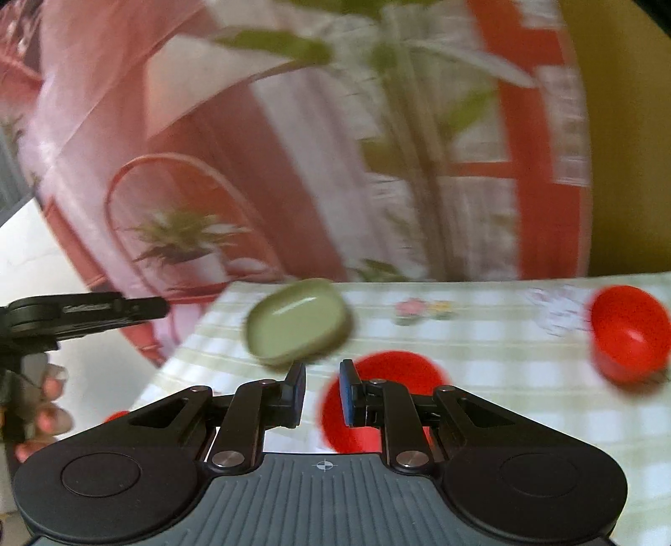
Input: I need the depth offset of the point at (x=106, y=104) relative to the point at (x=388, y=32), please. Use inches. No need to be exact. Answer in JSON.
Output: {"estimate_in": 5}
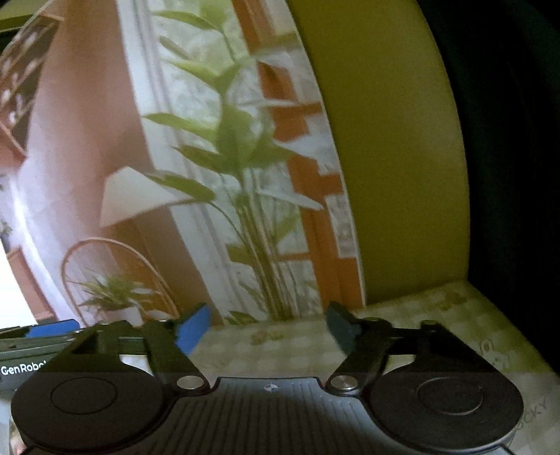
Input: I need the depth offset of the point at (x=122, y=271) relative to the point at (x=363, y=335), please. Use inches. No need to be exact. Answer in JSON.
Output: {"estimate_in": 23}
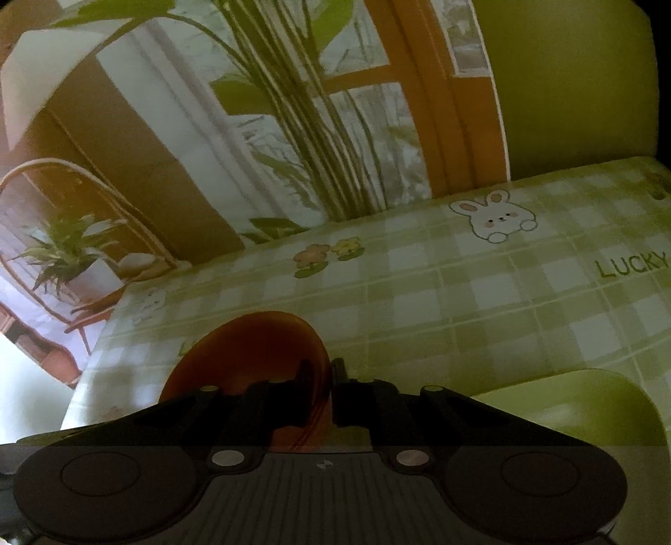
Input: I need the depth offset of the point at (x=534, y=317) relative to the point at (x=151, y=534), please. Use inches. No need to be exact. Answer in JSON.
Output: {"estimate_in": 6}
